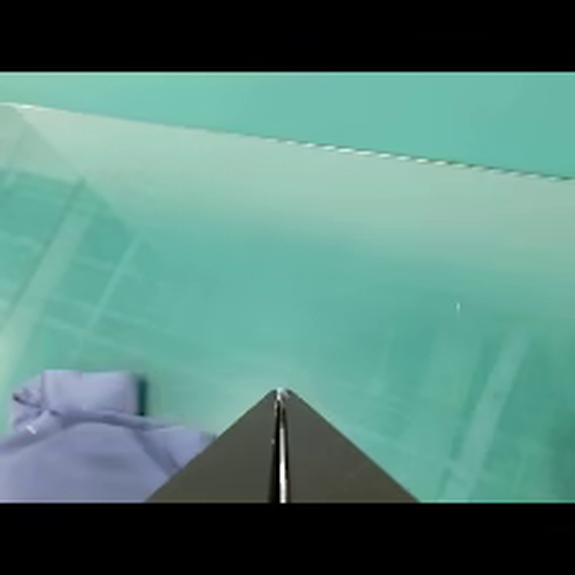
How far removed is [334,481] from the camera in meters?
0.11

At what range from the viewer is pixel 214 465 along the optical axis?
0.12 m

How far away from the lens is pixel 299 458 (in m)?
0.13

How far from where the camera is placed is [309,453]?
12.9 centimetres

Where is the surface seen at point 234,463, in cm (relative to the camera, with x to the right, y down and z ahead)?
(-0.3, 2.9, 11.9)

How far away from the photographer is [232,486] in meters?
0.11

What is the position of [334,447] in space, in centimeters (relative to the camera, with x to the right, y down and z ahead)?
(1.9, 2.8, 12.9)

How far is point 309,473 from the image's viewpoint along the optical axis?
126mm

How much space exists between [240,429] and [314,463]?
22 mm

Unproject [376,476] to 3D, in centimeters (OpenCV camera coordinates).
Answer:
(2.5, 3.1, 11.6)

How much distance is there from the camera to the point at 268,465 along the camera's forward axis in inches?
4.66

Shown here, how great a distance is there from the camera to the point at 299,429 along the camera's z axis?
14.1 centimetres

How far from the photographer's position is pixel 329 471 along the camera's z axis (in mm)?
118
